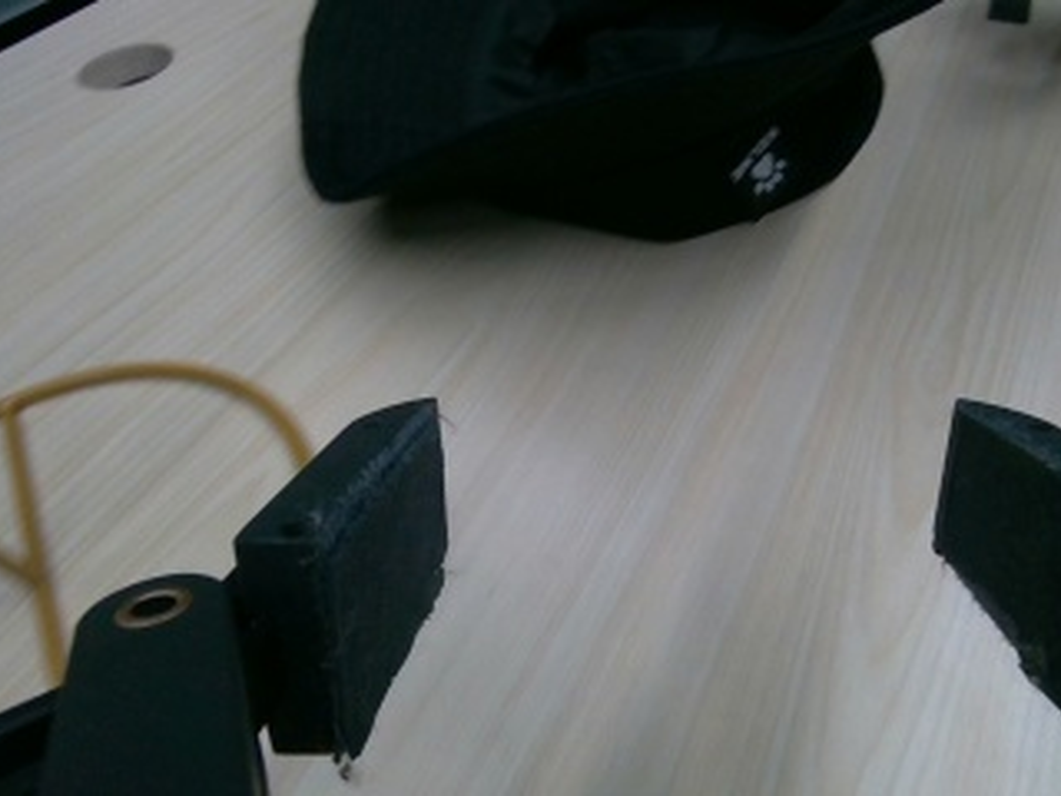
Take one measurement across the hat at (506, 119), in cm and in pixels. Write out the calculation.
Physical span ≈ 24.4 cm
Edge pixels: (303, 119), (873, 119)
Span in pixels = 873 - 303 = 570 px
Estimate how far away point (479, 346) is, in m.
0.26
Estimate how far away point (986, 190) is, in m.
0.30
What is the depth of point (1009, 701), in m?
0.18
